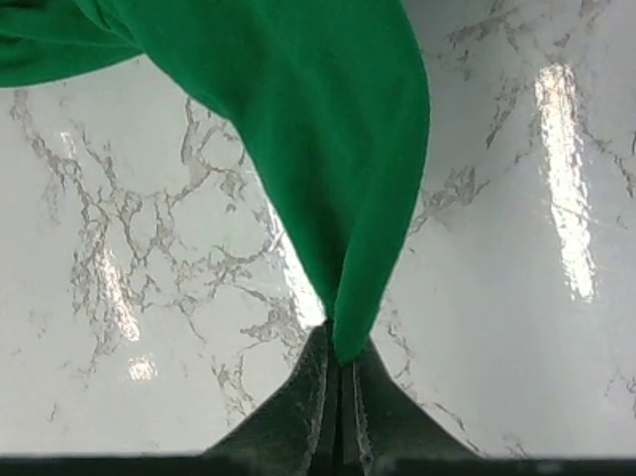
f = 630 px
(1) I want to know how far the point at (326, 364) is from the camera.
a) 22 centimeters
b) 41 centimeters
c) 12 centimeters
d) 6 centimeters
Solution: c
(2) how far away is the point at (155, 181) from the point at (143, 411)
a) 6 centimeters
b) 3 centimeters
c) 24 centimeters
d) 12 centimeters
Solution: d
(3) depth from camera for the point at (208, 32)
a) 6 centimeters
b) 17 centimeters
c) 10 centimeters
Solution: b
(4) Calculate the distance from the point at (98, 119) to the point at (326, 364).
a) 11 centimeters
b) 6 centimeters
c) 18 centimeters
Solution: c
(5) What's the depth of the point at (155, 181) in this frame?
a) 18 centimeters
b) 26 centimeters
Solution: b
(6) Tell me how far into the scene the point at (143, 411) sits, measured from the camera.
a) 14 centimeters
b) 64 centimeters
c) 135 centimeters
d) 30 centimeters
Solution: d
